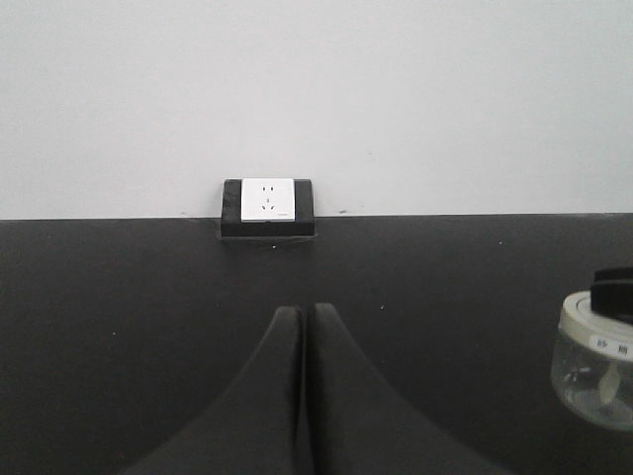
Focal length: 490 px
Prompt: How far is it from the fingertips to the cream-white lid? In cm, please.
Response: 30.4 centimeters in a straight line.

